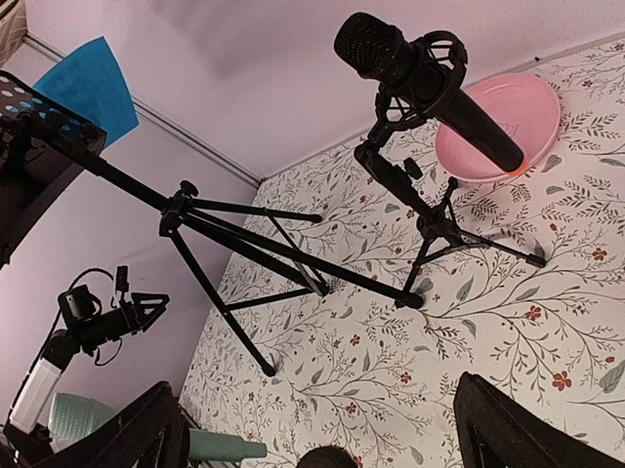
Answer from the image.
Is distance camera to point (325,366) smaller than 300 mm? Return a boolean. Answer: False
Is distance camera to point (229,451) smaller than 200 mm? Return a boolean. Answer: False
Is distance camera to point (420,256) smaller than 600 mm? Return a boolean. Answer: True
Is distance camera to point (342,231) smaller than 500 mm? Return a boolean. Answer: False
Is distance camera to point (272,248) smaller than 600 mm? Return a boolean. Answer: True
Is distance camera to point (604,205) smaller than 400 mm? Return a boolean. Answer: True
